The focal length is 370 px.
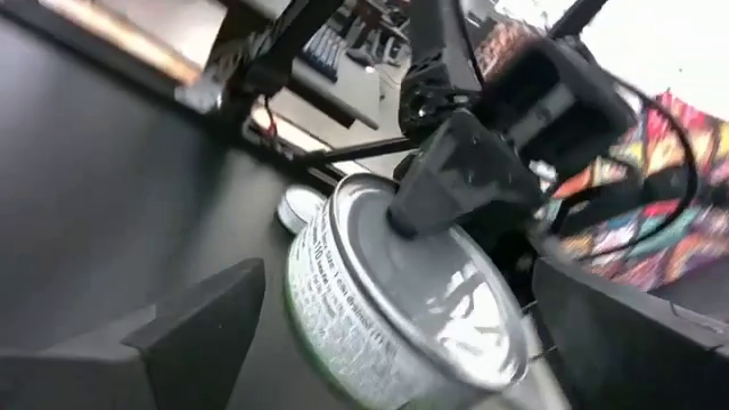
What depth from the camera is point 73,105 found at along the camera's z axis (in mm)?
453

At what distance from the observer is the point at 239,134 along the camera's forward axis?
0.612 meters

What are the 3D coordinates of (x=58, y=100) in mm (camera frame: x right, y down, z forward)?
(-376, -131, 444)

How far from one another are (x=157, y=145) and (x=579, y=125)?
1.643 ft

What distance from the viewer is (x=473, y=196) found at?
16.3cm

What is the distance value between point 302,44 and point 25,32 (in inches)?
14.61

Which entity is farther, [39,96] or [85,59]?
[85,59]

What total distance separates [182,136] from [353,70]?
0.788 metres

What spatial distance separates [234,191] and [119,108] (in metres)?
0.190

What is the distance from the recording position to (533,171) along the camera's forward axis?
0.182 meters

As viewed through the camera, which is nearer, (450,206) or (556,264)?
(556,264)

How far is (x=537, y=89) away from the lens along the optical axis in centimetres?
17.8

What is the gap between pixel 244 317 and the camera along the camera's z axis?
0.300 ft

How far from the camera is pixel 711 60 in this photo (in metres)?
2.736

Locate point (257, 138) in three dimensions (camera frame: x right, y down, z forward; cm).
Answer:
(-18.7, -11.9, 62.8)

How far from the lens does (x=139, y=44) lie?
0.630 meters

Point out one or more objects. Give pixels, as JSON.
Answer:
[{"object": "top lid", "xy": [457, 268]}]

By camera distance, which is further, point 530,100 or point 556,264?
point 530,100
